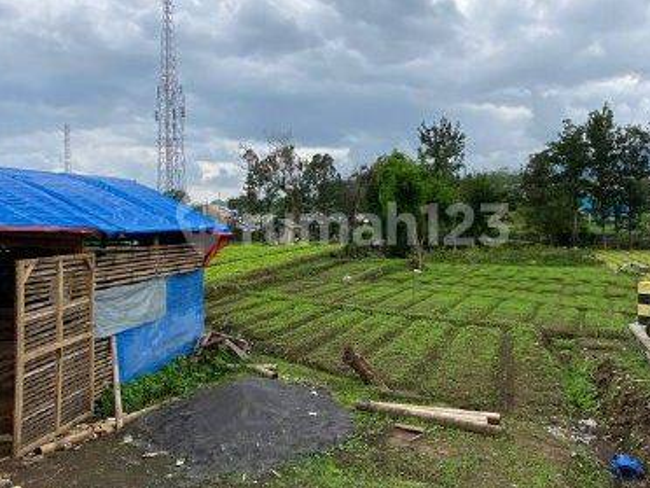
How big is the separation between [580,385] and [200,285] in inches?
303

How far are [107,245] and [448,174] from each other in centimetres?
4474

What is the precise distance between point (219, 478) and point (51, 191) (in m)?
5.49

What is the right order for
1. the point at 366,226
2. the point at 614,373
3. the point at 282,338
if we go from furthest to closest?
the point at 366,226
the point at 282,338
the point at 614,373

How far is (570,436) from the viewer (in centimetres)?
923

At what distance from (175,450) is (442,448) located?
3.51m

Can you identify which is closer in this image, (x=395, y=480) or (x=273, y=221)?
(x=395, y=480)

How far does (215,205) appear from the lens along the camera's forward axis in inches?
2518

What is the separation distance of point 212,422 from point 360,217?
3114cm

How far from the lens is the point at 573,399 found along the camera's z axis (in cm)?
1083

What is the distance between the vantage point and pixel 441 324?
16.6 meters

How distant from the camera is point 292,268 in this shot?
2853 cm

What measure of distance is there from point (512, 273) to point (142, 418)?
2338cm

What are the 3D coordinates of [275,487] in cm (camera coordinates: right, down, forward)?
(-56, 276, 721)

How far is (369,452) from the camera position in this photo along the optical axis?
826 cm

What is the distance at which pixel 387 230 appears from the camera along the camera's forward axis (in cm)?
3603

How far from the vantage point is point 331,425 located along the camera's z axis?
895 centimetres

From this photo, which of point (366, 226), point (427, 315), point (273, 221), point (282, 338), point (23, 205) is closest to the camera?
point (23, 205)

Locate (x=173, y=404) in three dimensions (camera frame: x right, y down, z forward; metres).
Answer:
(-2.35, 2.50, 9.87)

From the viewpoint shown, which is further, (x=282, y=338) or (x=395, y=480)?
(x=282, y=338)

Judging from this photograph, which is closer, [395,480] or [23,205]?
[395,480]

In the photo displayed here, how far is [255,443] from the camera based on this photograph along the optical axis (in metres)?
8.21

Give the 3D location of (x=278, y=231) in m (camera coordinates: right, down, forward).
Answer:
(-3.83, -1.04, 52.12)
